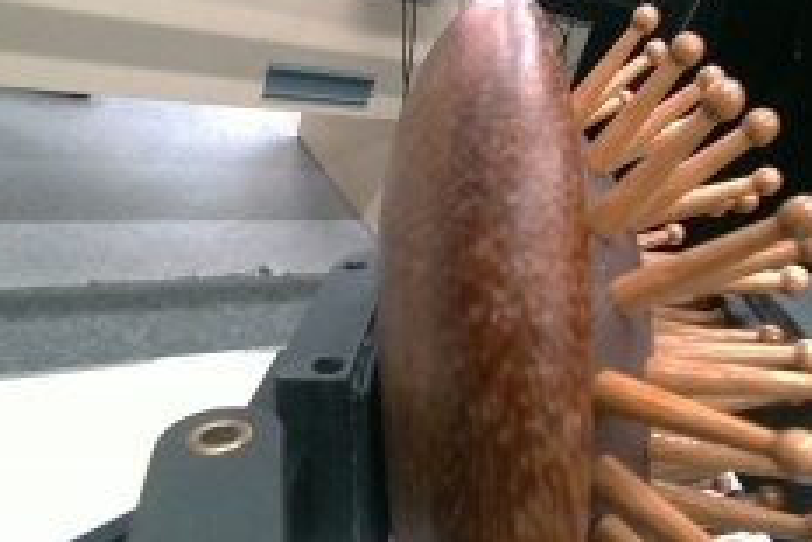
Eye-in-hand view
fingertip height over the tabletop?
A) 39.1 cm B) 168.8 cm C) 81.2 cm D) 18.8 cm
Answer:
D
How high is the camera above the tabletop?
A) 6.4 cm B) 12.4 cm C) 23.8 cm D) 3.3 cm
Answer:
C
